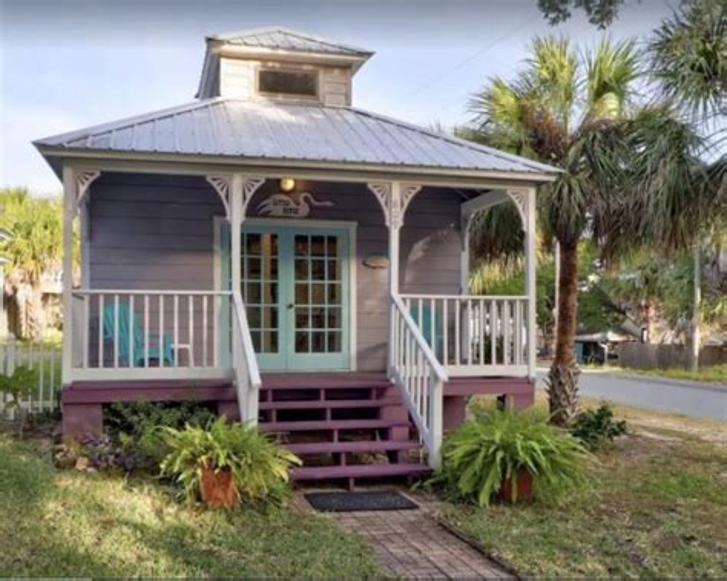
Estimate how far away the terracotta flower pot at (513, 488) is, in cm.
641.4
